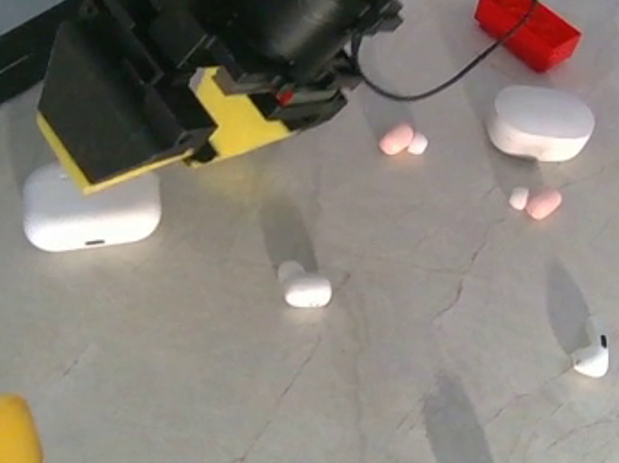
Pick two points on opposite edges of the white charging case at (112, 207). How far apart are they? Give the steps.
Physical span ~ 5.7 cm
Edges: (25, 207), (160, 207)
Span in pixels = 160 - 25 = 135 px
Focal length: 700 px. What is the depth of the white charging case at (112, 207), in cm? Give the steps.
Depth = focal length * physical span / span in pixels = 700 * 5.7 / 135 = 29.6 cm
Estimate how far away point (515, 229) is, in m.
0.37
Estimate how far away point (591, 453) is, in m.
0.30
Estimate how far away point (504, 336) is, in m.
0.33
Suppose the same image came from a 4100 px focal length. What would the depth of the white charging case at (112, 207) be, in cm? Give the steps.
Depth = focal length * physical span / span in pixels = 4100 * 5.7 / 135 = 173.1 cm
